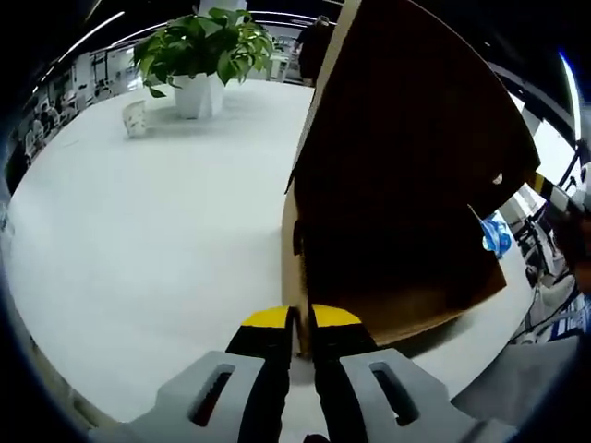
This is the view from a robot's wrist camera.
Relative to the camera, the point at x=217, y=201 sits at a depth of 24.9 cm.
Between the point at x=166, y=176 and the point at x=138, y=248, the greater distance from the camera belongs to the point at x=166, y=176.
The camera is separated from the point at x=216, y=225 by 22.5 cm.
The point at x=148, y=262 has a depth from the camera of 16.9 cm.
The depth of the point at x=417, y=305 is 18.8 cm.
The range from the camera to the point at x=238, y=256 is 20.6 cm.
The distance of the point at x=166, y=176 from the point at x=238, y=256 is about 19.5 cm.
